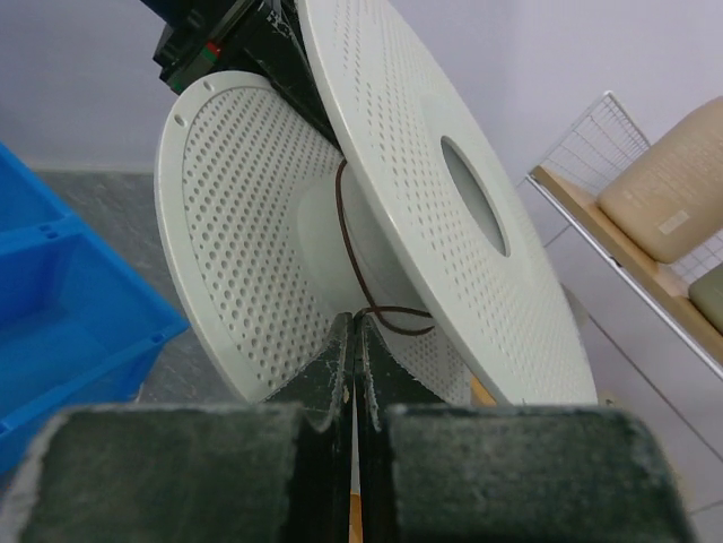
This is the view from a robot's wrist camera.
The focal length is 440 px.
How big is the depth gap between the spot at (682, 33) and the spot at (171, 243), in cm? Round it.
=> 38 cm.
Roughly how far is the spot at (171, 243) from the spot at (682, 33) in the actual scene, in cm? Round it.
=> 63 cm.
Estimate the distance that separates the spot at (660, 147) and the spot at (667, 516). In cm, please. Round it.
=> 43 cm.
Tell me the distance between the camera and the spot at (660, 147). In cm, please. Round it.
=> 37 cm.
Which would the camera see as farther away: the spot at (386, 190) or the spot at (667, 516)?
=> The spot at (386, 190).
Answer this for the image: the spot at (279, 100) closer to the camera than the spot at (576, 112)? (yes/no)
=> Yes.
how far is it the spot at (576, 112) to the spot at (386, 190)
In cm, please. Round it.
=> 58 cm.
